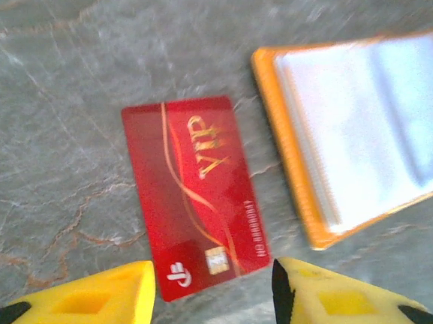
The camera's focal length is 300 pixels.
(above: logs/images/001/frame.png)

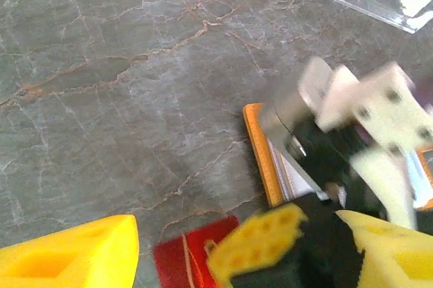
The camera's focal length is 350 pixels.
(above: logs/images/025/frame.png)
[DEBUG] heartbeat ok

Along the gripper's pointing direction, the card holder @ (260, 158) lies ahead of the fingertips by 118 mm.
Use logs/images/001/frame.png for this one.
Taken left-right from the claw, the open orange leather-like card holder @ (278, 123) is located 32 mm right.
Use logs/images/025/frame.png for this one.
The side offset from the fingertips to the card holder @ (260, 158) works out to 18 mm right.
